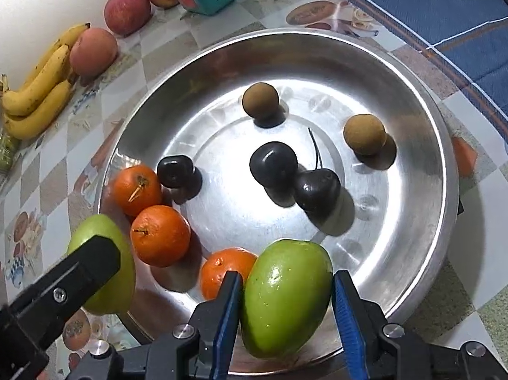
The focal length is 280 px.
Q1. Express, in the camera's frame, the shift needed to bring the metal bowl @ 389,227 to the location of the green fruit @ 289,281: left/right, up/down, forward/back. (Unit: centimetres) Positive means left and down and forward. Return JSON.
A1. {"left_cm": 5.8, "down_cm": 1.6, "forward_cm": -4.8}

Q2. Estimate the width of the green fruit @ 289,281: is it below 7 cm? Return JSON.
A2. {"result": true}

